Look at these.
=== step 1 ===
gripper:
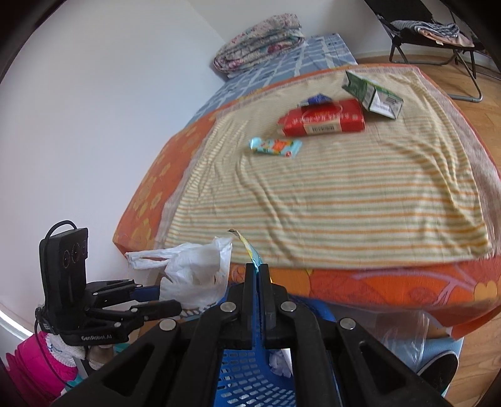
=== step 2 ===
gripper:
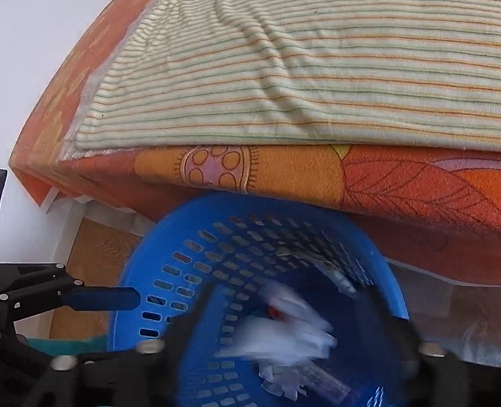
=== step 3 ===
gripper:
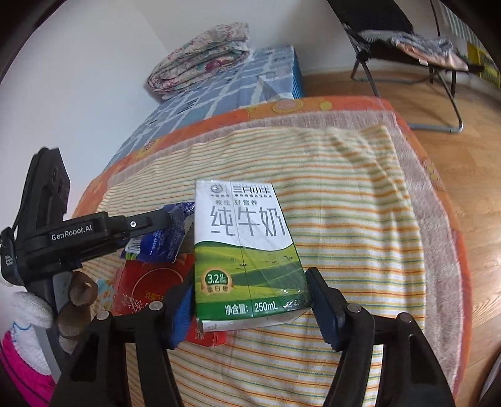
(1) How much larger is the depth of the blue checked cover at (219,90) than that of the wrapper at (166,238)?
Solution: 17.7 inches.
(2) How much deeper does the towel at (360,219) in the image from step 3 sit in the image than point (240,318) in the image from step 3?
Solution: 2.5 inches.
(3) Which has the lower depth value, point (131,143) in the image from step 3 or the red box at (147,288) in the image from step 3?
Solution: The red box at (147,288) in the image from step 3.
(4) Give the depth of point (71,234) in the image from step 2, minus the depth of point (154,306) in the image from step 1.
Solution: 27.3 inches.
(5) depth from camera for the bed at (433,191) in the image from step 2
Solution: 4.7 inches.
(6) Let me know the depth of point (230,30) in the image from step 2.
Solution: 9.0 inches.
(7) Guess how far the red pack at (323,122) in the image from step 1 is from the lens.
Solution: 10.3 inches.
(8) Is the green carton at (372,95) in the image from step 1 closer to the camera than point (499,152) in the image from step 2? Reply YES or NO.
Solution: NO.
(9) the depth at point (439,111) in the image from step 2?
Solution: 5.0 inches.
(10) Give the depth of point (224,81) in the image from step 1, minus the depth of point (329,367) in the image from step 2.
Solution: 37.6 inches.
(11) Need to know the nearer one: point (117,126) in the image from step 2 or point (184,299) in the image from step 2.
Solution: Point (117,126) in the image from step 2.
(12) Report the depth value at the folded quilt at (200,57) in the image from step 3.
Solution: 33.4 inches.
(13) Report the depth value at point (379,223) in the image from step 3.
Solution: 5.6 inches.
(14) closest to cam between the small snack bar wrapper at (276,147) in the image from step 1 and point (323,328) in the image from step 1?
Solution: Point (323,328) in the image from step 1.
